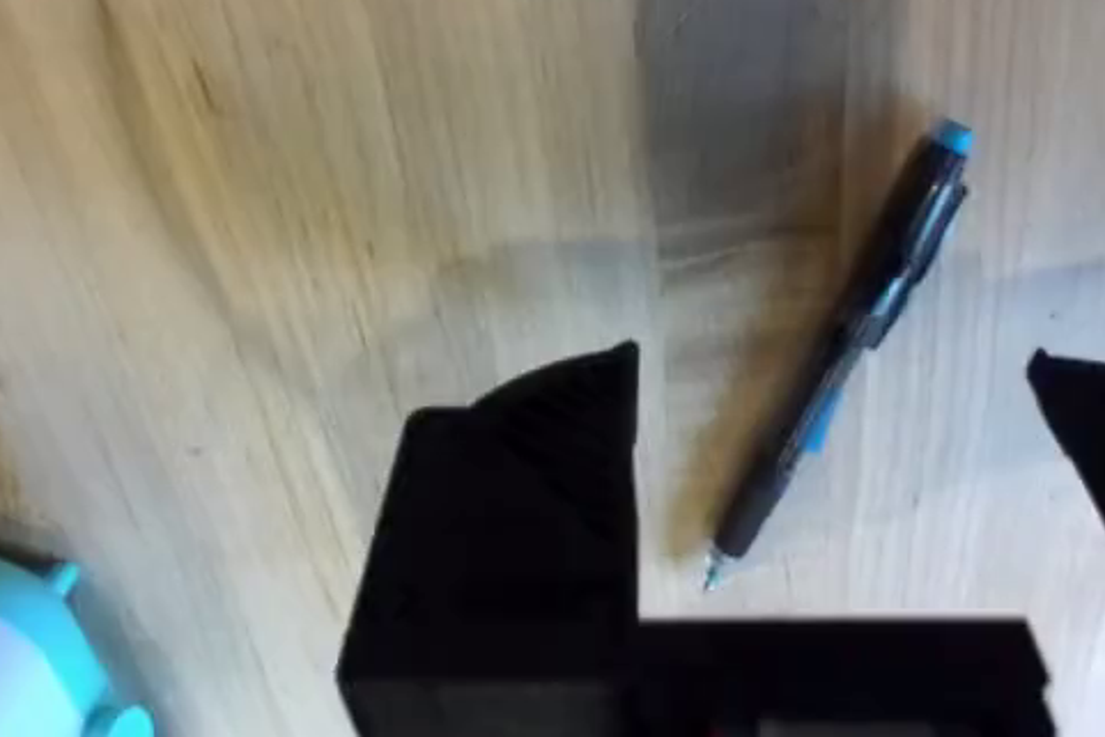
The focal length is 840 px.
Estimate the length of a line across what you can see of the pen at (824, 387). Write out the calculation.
Real size: about 13.6 cm
Endpoints: (732, 562), (964, 126)
Size in the image = sqrt((964 - 732)^2 + (562 - 126)^2) = 494 px
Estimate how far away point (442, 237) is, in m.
0.211
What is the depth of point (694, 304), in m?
0.220
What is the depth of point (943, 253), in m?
0.216
